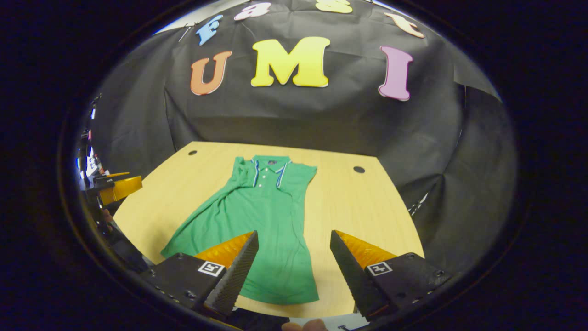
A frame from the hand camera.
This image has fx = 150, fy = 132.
Query: Is a green polo shirt visible? True or false?
Result: true
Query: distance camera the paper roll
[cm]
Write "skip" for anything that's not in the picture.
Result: skip
Query: How far is pixel <324, 225> to the counter seen at <359, 207> (cm)? Write "skip" for anything that's not in the picture.
Result: I'd say 12.1 cm.
